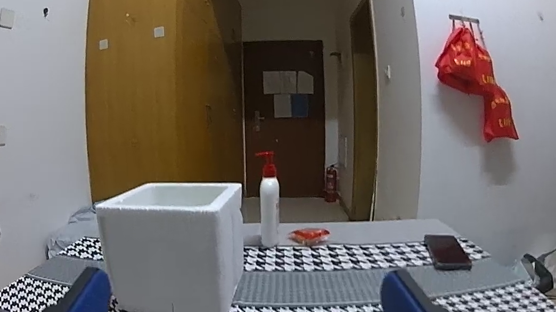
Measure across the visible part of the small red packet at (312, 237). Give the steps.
True span ≈ 8.8 cm
Edges: (288, 237), (327, 237)
Apparent span = 327 − 288 = 39 px
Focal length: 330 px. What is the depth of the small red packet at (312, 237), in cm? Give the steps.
Distance from the camera = focal length × true span / apparent span = 330 × 8.8 / 39 = 74.5 cm
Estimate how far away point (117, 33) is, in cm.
166.1
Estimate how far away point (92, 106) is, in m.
1.755
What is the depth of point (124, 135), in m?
1.757
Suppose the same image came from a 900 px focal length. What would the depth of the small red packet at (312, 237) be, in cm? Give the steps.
Distance from the camera = focal length × true span / apparent span = 900 × 8.8 / 39 = 203.1 cm
